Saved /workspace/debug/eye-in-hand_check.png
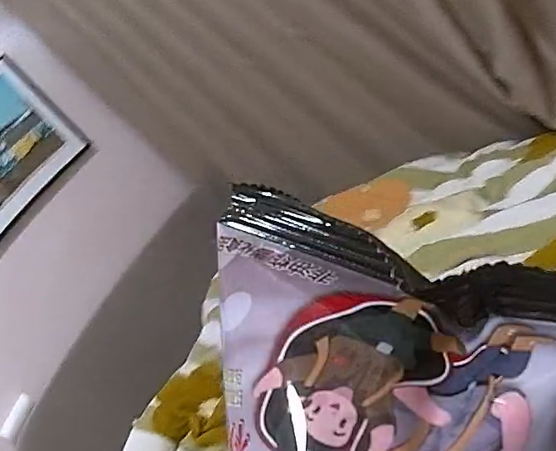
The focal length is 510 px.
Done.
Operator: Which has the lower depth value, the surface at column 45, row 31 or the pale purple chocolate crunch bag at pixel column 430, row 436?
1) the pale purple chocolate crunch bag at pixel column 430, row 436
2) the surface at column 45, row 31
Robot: 1
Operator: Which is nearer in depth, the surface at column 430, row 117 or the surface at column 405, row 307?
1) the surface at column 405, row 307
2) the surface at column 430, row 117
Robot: 1
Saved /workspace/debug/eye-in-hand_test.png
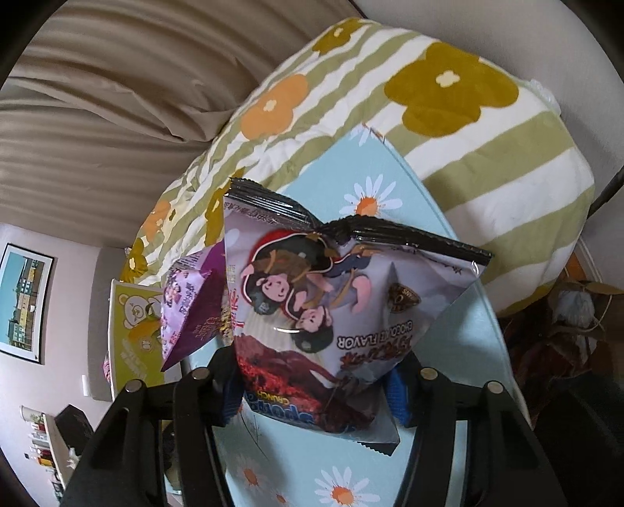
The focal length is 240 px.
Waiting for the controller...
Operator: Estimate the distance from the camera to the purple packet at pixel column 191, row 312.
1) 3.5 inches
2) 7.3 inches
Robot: 2
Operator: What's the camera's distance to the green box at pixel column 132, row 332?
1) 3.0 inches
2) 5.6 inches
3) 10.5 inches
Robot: 3
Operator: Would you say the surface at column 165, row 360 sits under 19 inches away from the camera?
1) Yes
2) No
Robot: 1
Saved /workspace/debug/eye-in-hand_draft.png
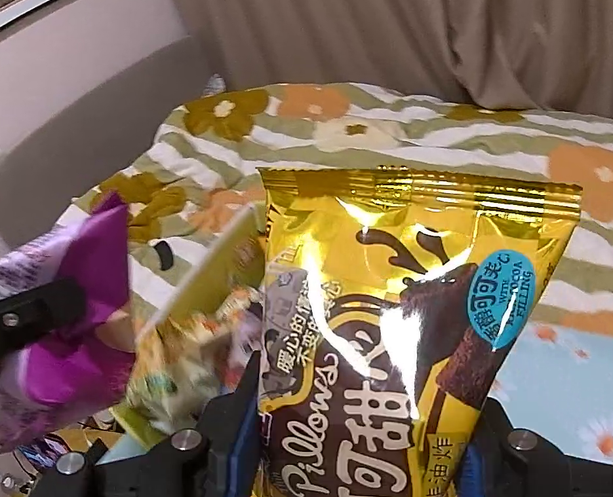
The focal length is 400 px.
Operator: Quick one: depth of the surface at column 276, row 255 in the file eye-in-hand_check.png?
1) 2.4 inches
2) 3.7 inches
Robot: 2
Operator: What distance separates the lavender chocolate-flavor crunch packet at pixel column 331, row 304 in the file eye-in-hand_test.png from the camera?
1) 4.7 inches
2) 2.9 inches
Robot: 2
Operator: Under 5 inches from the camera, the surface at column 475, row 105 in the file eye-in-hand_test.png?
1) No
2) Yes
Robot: 1
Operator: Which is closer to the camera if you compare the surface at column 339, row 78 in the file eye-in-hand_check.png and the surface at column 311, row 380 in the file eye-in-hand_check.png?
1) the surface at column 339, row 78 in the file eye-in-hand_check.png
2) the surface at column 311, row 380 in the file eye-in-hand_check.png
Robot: 2
